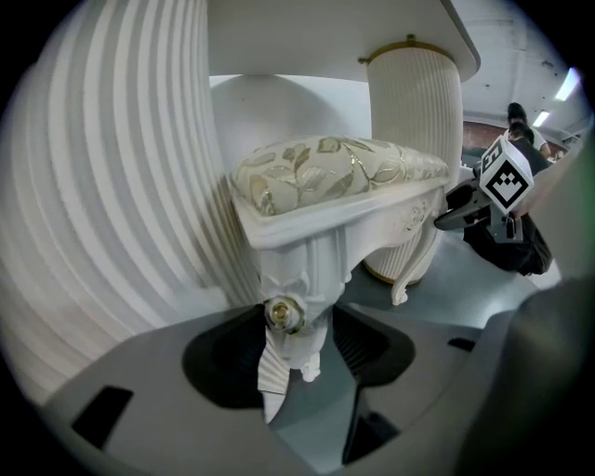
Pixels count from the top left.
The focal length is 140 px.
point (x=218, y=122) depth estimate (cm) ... 35
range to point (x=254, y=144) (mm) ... 421
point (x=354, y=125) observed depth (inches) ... 19
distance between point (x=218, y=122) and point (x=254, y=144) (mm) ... 147
